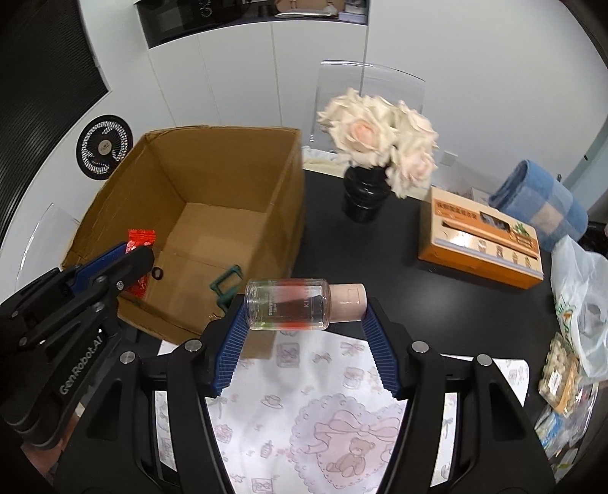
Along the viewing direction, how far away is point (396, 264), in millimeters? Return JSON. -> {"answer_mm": 421}
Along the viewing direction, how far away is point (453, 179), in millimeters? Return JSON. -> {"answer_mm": 1183}
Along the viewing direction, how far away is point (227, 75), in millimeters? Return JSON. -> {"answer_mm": 990}
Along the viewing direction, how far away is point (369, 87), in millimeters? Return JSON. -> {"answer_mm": 888}
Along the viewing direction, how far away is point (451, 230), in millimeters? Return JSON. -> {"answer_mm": 375}
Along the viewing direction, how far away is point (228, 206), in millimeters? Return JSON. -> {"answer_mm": 472}
